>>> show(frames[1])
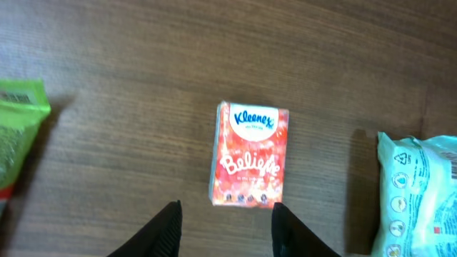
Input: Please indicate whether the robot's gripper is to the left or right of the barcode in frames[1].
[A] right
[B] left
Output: B
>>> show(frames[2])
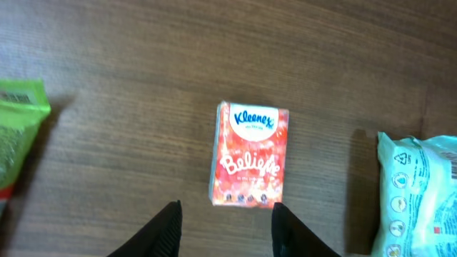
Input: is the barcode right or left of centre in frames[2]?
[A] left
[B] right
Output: B
